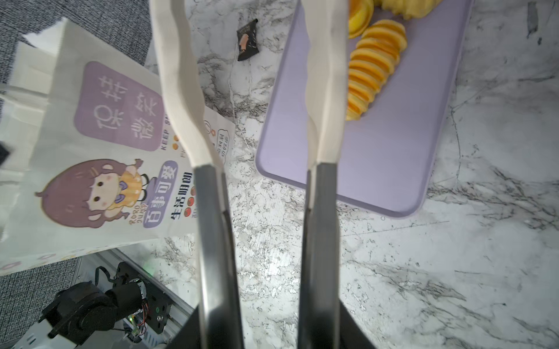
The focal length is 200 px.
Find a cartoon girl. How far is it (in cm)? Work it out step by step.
Pixel: (86, 197)
Edges: (84, 162), (103, 223)
Size in pixels = √((103 − 84)² + (223 − 162)²) = 64 px
Actual size ≈ 6.9 cm
Depth = focal length × actual size ÷ size in pixels = 200 × 6.9 ÷ 64 = 21.6 cm
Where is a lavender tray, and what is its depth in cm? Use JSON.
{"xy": [389, 147], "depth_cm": 29.1}
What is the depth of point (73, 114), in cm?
17.8
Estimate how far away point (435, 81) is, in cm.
27.8
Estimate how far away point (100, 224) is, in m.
0.219
